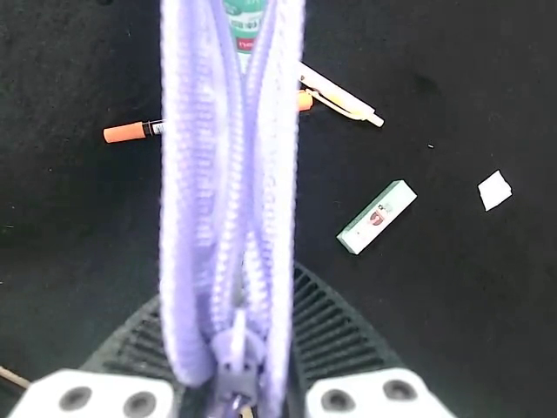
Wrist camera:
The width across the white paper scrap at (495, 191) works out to 2.4 centimetres.
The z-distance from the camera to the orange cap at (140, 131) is 27.2 centimetres.
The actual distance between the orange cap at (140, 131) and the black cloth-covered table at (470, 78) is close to 24.4 centimetres.
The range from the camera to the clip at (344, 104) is 27.9 centimetres.
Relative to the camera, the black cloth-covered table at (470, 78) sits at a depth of 29.6 centimetres.
